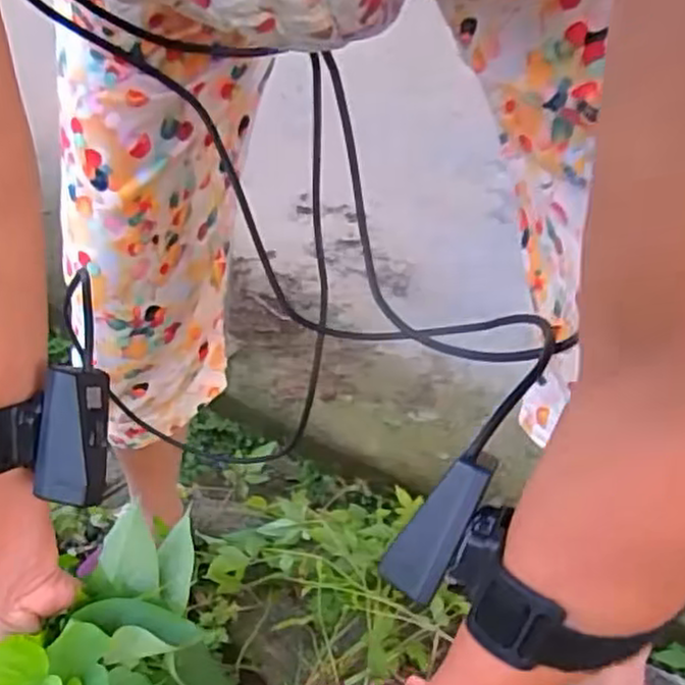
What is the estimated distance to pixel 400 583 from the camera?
0.322 m

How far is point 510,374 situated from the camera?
87.67 inches

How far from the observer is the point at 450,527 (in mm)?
310

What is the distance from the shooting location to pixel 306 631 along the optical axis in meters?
0.696

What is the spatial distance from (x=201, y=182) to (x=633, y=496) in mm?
369

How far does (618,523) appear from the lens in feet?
0.816

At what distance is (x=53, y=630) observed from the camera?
1.258ft

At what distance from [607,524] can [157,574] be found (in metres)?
0.283

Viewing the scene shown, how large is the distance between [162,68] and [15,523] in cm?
29.0

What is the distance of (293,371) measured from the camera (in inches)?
83.28

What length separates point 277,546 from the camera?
791 mm

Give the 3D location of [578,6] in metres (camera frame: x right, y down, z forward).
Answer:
(0.104, -0.147, 0.410)

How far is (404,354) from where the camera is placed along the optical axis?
2.112 meters

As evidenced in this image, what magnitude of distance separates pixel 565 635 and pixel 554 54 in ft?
0.951

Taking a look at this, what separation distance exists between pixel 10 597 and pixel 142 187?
27.4 cm

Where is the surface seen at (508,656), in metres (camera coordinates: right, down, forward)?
(0.066, 0.129, 0.279)

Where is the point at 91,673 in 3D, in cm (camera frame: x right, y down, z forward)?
(-14.2, 18.7, 35.5)

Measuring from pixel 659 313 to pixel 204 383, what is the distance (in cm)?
47.8
